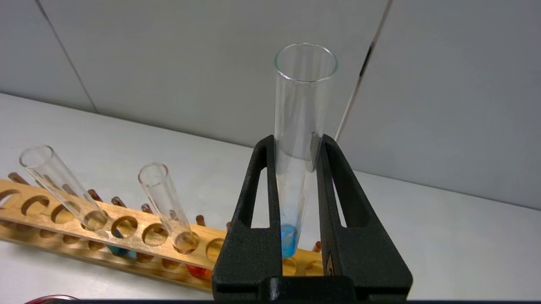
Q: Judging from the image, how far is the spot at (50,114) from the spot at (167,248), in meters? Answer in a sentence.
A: The spot at (50,114) and the spot at (167,248) are 0.384 meters apart.
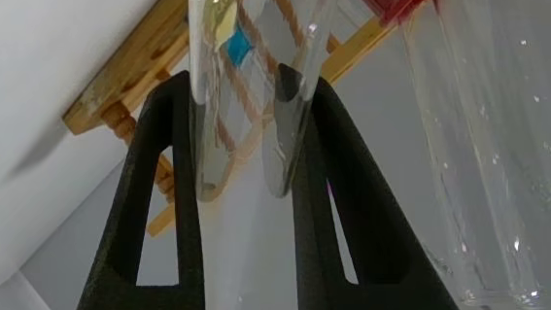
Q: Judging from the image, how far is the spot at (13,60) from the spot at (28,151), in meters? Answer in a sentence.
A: The spot at (13,60) and the spot at (28,151) are 0.130 meters apart.
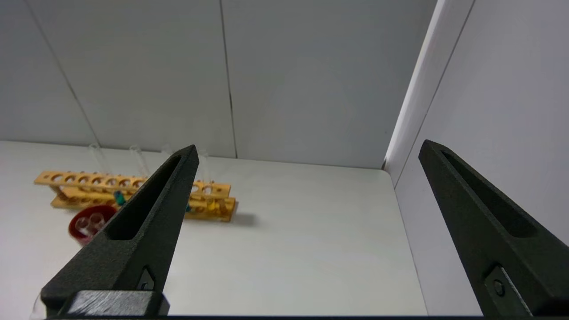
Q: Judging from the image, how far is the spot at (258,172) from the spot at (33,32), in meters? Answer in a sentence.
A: The spot at (258,172) and the spot at (33,32) are 0.580 meters apart.
